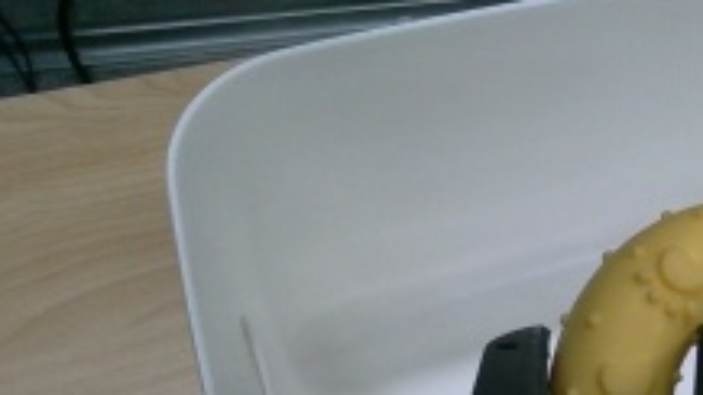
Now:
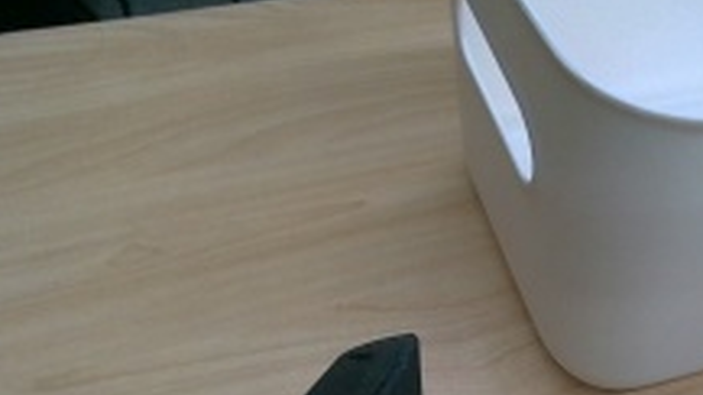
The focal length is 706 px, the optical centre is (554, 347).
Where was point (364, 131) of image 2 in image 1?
[178, 306]
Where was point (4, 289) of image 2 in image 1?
out of view
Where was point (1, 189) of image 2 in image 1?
out of view
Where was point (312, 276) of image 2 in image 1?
out of view
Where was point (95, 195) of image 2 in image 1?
out of view
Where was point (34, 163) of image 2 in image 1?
out of view
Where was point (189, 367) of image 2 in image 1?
out of view
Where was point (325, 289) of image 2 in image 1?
out of view
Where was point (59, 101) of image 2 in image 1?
out of view
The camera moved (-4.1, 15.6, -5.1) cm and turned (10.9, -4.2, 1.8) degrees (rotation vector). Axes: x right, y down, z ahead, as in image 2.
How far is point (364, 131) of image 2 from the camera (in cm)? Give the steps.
In image 1: (178, 306)
Lens distortion: small
With the camera's turn undone = (178, 306) rotated by (-10.9, 4.2, -1.8) degrees = (240, 451)
Shift in y = 451 - 131 = 320 px
Pixels from centre = 451 - 347 = 104 px
Depth = (focal length * move down - pixels from centre * move ahead) / shift = (706 * 15.6 - 104 * (-5.1)) / 320 = (11013.6 - (-530.4)) / 320 = 11544 / 320 = 36.1 cm
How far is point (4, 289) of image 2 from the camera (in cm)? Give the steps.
In image 1: out of view, so can't triangulate
Depth by eye ≈ 29.2 cm
